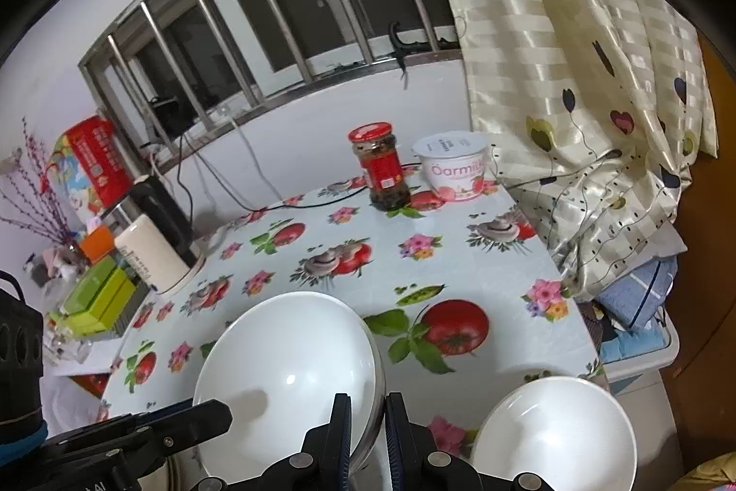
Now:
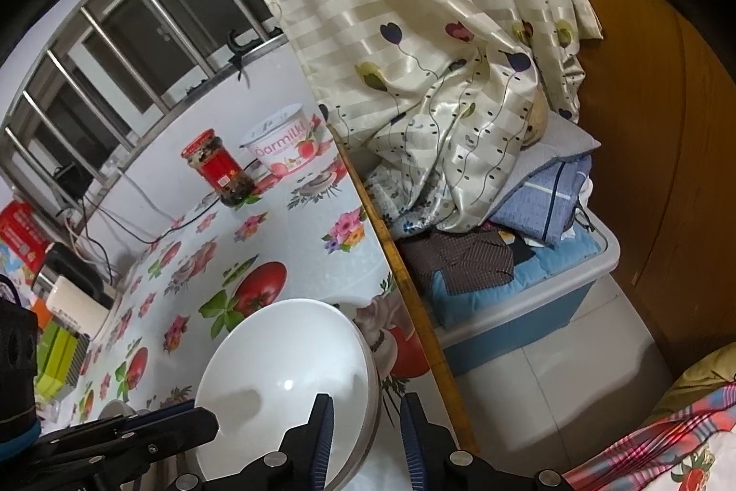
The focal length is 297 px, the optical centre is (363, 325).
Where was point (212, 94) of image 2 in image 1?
[364, 80]
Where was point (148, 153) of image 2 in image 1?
[273, 116]
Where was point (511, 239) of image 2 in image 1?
[600, 316]
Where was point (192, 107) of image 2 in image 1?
[340, 86]
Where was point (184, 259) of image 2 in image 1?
[317, 248]
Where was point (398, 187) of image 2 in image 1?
hidden
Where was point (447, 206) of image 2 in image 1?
[570, 277]
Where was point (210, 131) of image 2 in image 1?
[389, 127]
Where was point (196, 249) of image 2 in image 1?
[335, 242]
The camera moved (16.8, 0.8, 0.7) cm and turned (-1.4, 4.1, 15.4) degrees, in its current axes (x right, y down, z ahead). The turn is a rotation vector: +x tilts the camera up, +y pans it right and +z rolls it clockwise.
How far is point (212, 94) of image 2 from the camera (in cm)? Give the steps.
Same point in image 1: (364, 80)
Lens distortion: too large to triangulate
Estimated depth ≈ 44.0 cm
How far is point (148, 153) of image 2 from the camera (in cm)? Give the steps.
Same point in image 1: (273, 116)
Lens distortion: too large to triangulate
Estimated depth ≈ 49.3 cm
